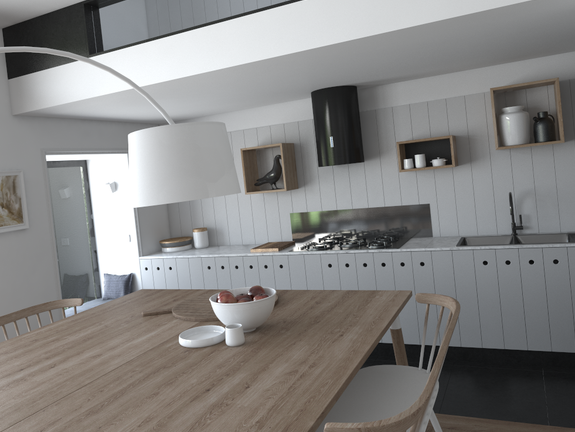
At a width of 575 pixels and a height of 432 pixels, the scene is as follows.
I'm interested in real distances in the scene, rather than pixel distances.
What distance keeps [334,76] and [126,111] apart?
1872 mm

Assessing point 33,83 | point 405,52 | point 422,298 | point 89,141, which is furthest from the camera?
point 89,141

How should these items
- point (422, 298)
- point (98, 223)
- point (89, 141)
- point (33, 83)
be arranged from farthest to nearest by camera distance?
point (98, 223)
point (89, 141)
point (33, 83)
point (422, 298)

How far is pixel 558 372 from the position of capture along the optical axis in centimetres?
382

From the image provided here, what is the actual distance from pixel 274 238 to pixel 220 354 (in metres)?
3.19

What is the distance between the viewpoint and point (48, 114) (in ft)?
13.7

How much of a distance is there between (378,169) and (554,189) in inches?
55.7

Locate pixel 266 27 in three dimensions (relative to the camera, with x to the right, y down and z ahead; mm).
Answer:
(-125, -1123, 3039)

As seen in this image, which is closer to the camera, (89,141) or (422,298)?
(422,298)

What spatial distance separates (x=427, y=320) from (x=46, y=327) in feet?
6.64

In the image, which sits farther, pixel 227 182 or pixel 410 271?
pixel 410 271

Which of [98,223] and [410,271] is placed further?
[98,223]

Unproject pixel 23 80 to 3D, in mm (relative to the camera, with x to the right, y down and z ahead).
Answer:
(-2071, -1057, 3894)

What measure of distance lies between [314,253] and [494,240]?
147 cm

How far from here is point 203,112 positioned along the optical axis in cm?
514

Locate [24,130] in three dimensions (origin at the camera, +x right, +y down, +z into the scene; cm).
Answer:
(-215, -70, 409)

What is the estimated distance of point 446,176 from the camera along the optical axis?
15.0 feet

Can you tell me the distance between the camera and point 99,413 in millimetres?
1684

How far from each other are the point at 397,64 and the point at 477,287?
1776 millimetres

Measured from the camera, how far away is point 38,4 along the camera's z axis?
3.53 m

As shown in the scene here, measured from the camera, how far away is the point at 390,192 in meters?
4.78

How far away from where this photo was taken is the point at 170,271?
5.17 metres

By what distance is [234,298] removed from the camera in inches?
93.9
